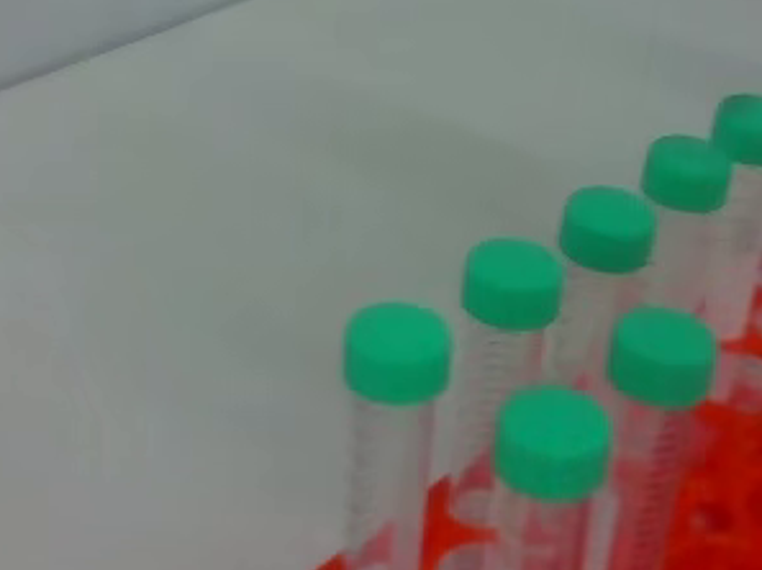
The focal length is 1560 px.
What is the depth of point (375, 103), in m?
0.663
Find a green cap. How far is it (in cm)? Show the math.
Position in the image: (550, 430)
Edges: (496, 445), (609, 445)
Size in pixels = 609 - 496 = 113 px
Physical size ≈ 2.0 cm
Distance from the camera = focal length * physical size / size in pixels = 1560 * 2.0 / 113 = 27.6 cm
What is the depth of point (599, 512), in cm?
32.5
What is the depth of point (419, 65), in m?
0.701
